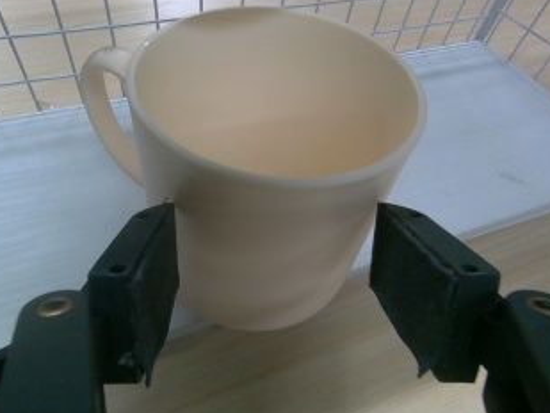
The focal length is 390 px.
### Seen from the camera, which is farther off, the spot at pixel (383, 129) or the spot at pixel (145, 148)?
For the spot at pixel (383, 129) versus the spot at pixel (145, 148), the deeper object is the spot at pixel (383, 129).

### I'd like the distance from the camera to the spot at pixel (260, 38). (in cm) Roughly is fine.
The spot at pixel (260, 38) is at a depth of 16 cm.

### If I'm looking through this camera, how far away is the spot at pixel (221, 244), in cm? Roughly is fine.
Seen from the camera, the spot at pixel (221, 244) lies at a depth of 10 cm.

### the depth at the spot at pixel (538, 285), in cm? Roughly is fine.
In this image, the depth of the spot at pixel (538, 285) is roughly 21 cm.

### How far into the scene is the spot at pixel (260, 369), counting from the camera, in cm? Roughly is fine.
The spot at pixel (260, 369) has a depth from the camera of 16 cm.

